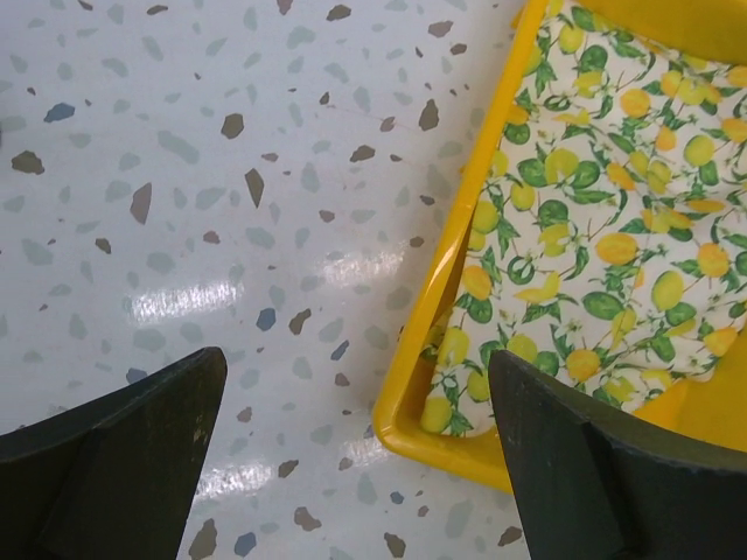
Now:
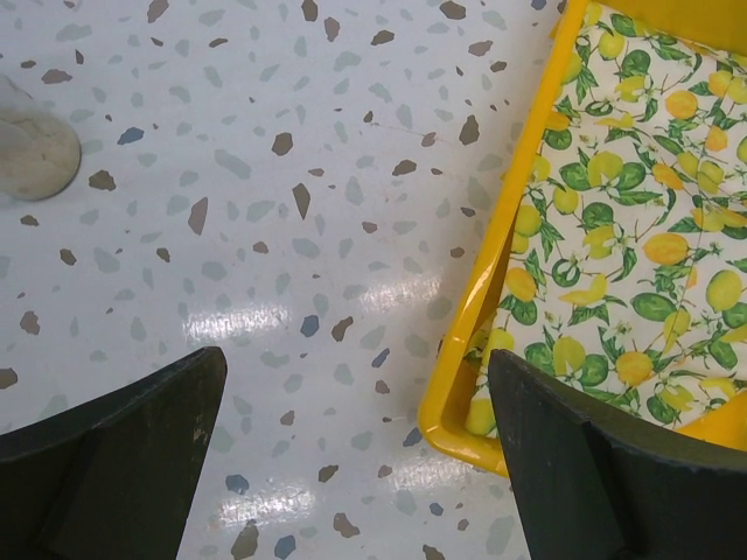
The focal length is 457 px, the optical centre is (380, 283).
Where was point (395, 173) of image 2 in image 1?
[352, 159]
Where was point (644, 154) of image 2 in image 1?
[599, 153]
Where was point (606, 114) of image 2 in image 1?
[563, 110]
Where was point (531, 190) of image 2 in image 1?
[489, 186]
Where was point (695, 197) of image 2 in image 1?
[644, 198]
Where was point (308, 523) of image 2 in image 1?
[269, 519]
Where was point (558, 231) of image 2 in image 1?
[514, 228]
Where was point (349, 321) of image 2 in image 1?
[307, 313]
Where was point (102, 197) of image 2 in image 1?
[28, 182]
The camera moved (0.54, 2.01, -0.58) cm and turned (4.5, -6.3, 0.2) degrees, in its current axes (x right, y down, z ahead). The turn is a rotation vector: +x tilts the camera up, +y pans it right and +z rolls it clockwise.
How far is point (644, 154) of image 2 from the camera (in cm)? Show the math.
In image 1: (599, 153)
Lens distortion: small
Without the rotation = (599, 153) rotated by (-4.5, 6.3, -0.2) degrees = (659, 183)
Shift in y = 183 - 154 = 29 px
Pixels from centre = 183 - 283 = -100 px
Depth = (focal length * move down - pixels from centre * move ahead) / shift = (457 * 2.01 - (-100) * (-0.58)) / 29 = (918.57 - 58) / 29 = 860.57 / 29 = 29.7 cm
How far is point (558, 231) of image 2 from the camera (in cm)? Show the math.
In image 1: (514, 228)
Lens distortion: small
Without the rotation = (514, 228) rotated by (-4.5, 6.3, -0.2) degrees = (569, 262)
Shift in y = 262 - 231 = 31 px
Pixels from centre = 262 - 283 = -21 px
Depth = (focal length * move down - pixels from centre * move ahead) / shift = (457 * 2.01 - (-21) * (-0.58)) / 31 = (918.57 - 12.18) / 31 = 906.39 / 31 = 29.2 cm
